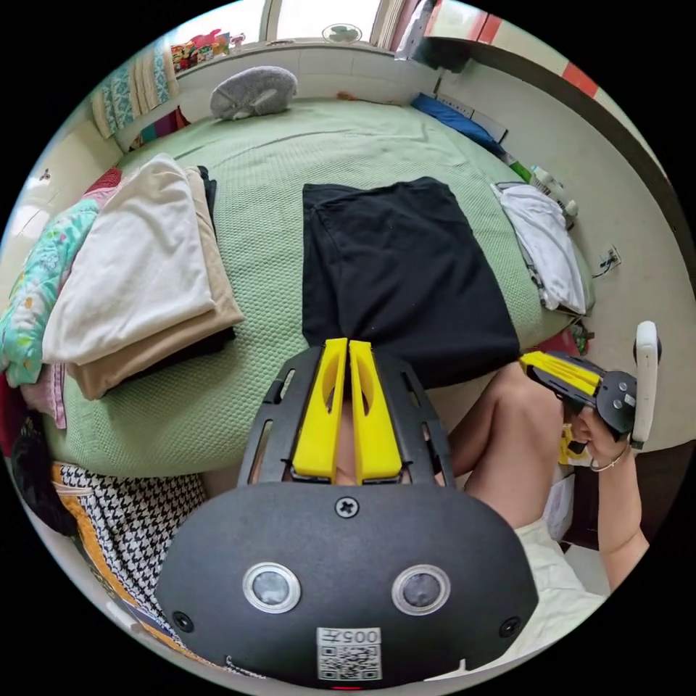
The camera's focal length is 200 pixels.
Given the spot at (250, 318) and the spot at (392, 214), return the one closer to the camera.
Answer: Pretty sure it's the spot at (250, 318).
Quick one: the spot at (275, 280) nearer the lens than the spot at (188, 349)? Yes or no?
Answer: no
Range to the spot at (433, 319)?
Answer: It's about 12.8 inches away.
